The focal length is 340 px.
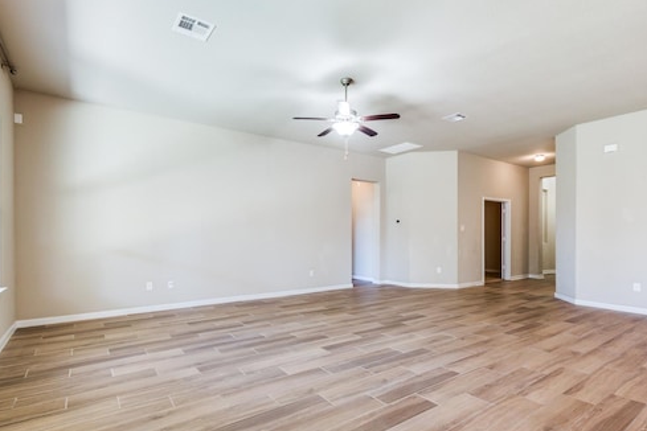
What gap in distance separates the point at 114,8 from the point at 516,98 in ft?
15.0

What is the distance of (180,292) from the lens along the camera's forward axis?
207 inches

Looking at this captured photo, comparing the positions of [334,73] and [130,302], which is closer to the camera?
[334,73]

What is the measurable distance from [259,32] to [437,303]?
4.77 metres

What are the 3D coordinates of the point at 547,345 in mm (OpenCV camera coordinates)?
(2334, 1373, 3547)

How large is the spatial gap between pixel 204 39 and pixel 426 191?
5636 mm

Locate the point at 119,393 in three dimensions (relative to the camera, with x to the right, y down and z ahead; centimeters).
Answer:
(-150, 131, 241)

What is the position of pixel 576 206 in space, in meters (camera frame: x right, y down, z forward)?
(4.17, -0.12, 5.76)

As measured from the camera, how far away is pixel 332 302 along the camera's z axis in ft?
19.2

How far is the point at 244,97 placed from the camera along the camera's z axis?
4.52 m

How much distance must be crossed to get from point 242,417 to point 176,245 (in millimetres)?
3698

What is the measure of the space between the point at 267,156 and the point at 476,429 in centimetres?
530

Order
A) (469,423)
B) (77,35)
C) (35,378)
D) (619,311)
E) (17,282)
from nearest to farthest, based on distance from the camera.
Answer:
(469,423)
(35,378)
(77,35)
(17,282)
(619,311)

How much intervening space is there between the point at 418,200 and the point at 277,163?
10.8ft

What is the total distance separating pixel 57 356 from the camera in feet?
10.3

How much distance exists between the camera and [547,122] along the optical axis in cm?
559

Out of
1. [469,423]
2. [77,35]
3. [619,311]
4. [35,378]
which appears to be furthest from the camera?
[619,311]

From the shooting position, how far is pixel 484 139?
659cm

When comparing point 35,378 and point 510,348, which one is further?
point 510,348

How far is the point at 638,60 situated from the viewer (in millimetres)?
3656

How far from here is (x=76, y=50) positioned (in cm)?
343

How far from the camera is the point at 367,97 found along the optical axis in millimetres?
4541

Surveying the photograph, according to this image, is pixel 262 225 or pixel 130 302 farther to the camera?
pixel 262 225
